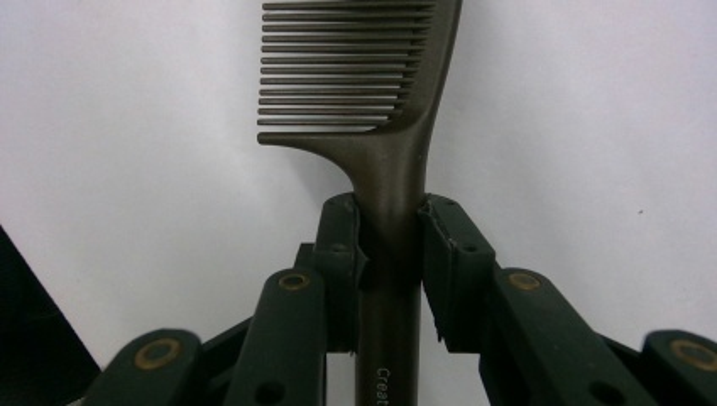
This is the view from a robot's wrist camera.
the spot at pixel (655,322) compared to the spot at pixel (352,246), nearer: the spot at pixel (352,246)
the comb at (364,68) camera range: 0.077 m
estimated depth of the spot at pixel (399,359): 0.089 m
